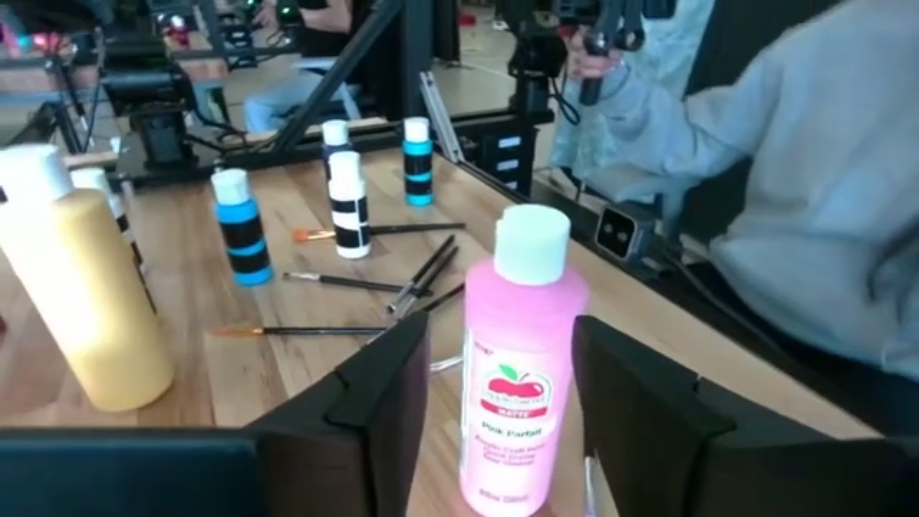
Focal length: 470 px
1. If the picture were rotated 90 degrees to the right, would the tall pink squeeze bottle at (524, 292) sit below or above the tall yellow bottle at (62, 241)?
below
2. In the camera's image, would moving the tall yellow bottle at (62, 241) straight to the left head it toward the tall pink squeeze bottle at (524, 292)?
no
